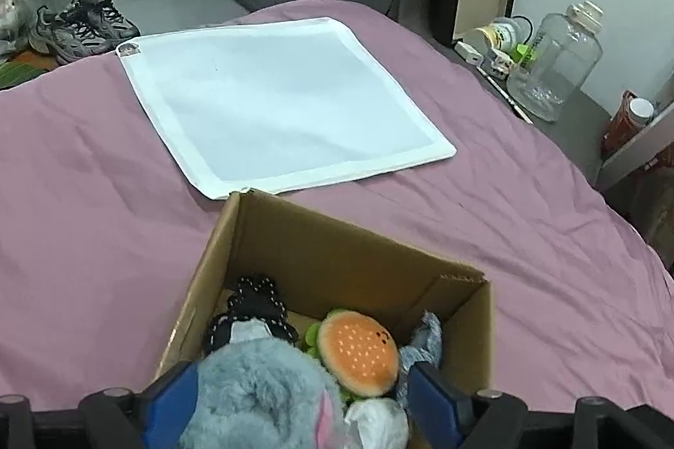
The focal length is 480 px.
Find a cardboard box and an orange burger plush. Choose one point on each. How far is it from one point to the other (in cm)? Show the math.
Cardboard box: pixel (325, 264), depth ≈ 27.7 cm
Orange burger plush: pixel (357, 348), depth ≈ 27.5 cm
Gap in the image plane ≈ 5.3 cm
Depth gap = 27.7 - 27.5 = 0.2 cm
Straight-line distance = sqrt(gap in the image plane^2 + depth gap^2) = sqrt(5.3^2 + 0.2^2) = 5.3 cm
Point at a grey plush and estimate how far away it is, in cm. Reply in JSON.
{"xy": [250, 429], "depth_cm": 20.4}
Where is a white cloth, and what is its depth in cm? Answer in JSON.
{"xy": [282, 106], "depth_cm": 44.3}
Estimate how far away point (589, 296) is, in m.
0.420
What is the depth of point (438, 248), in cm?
39.6
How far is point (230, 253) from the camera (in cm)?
28.3
